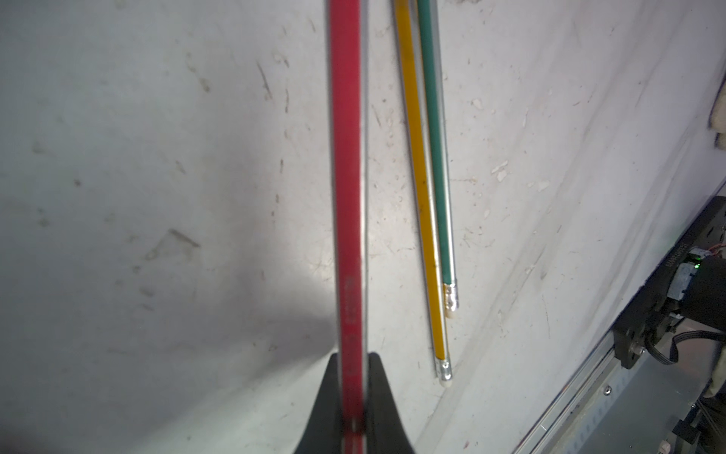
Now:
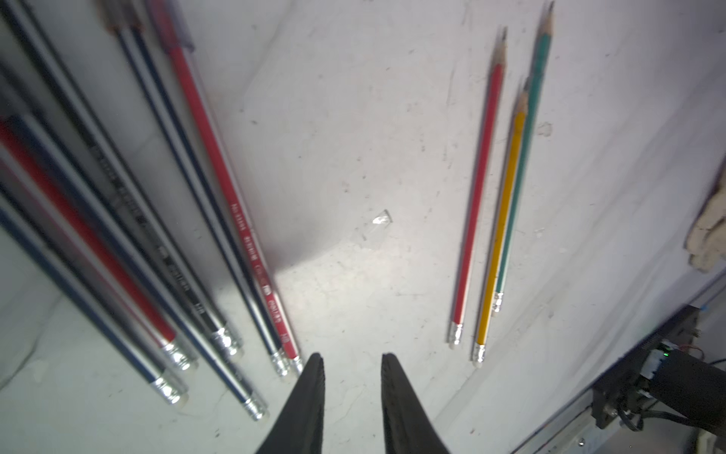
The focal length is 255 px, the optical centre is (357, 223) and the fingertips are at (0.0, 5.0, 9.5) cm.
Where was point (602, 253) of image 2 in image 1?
[600, 171]
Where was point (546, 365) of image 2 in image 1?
[547, 334]
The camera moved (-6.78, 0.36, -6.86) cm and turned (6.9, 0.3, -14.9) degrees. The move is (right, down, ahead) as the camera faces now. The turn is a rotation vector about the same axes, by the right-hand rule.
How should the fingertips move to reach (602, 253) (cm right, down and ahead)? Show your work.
Same point in image 1: (600, 171)
Lens distortion: small, but non-square pixels can throw off triangulation
Depth ≈ 23.3 cm
Right of the camera ≈ 22.4 cm
Down from the camera ≈ 2.5 cm
Offset = (right, down, depth) - fingertips = (22.4, 2.5, 23.3) - (0.0, 5.0, 9.5) = (22.4, -2.5, 13.8) cm
Between the fingers? no
